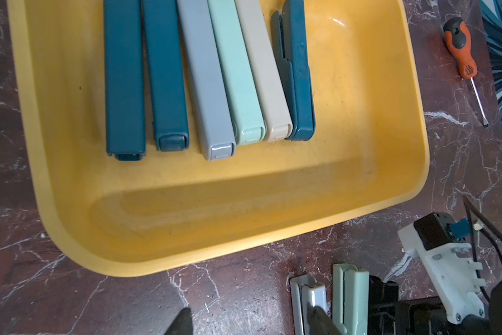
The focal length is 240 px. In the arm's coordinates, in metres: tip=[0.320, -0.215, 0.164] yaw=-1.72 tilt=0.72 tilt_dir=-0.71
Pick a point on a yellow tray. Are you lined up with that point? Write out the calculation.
Yellow tray: at (171, 210)
Spot straight below the gripper: (184, 256)
Gap right in the image ≈ -0.014 m
Gap up in the image ≈ 0.040 m
Image right, in the arm's axes = (cos(yaw), sin(yaw)) = (cos(-1.72), sin(-1.72)) = (-0.149, -0.989)
Image up, in the arm's axes = (-sin(yaw), cos(yaw)) = (0.989, -0.149)
Move = gap right × image right + gap up × image up = -0.014 × (-0.149, -0.989) + 0.040 × (0.989, -0.149) = (0.042, 0.008) m
New position = tip + move = (0.320, -0.215) + (0.042, 0.008) = (0.362, -0.207) m
Length of the move = √(0.042² + 0.008²) = 0.043 m
Lined up (within 0.02 m)? 0.043 ≥ 0.02, so no
